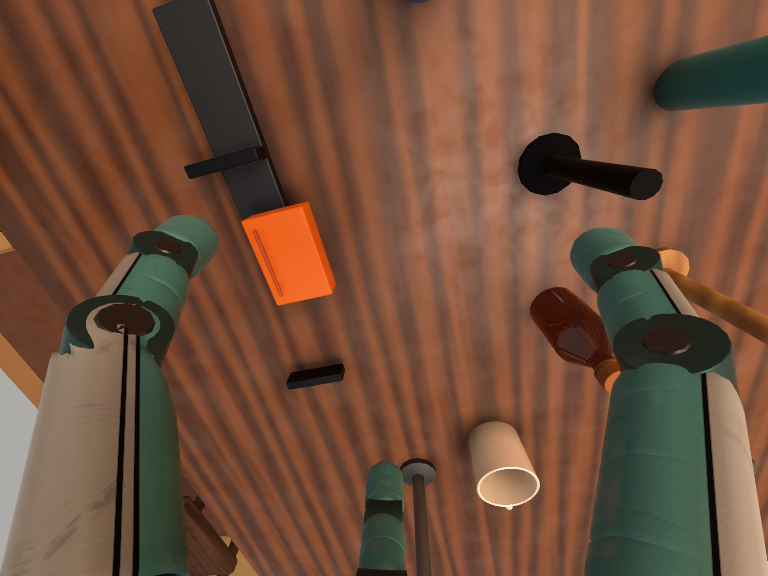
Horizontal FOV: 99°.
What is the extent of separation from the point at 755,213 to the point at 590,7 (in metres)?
0.265

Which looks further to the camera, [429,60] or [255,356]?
[255,356]

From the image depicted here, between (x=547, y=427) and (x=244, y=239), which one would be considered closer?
(x=244, y=239)

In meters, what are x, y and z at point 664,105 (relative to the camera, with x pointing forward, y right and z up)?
(0.284, 0.243, 0.158)

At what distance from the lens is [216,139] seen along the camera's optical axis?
1.010ft

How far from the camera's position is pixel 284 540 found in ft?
1.992

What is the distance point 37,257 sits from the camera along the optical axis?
380 mm

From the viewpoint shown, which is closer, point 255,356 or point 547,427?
point 255,356

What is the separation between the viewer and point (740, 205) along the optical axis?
1.074 ft

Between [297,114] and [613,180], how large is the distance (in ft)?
0.869

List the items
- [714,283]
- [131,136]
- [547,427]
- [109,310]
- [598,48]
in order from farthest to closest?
1. [547,427]
2. [714,283]
3. [131,136]
4. [598,48]
5. [109,310]

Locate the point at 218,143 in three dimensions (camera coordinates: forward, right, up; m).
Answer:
(0.309, -0.156, 0.136)

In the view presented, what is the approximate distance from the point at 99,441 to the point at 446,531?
68.3 cm

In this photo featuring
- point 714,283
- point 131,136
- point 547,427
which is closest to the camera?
point 131,136

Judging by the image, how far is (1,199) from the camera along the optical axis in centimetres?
35.2

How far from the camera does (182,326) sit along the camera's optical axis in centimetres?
41.3

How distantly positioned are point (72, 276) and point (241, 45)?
33.1 cm

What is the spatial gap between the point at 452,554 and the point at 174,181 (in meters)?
0.744

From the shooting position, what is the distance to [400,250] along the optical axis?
0.360 m

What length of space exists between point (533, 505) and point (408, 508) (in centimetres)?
20.5

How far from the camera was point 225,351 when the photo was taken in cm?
42.7

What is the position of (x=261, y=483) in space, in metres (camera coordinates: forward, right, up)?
(0.539, -0.202, -0.322)

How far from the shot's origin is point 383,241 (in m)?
0.357
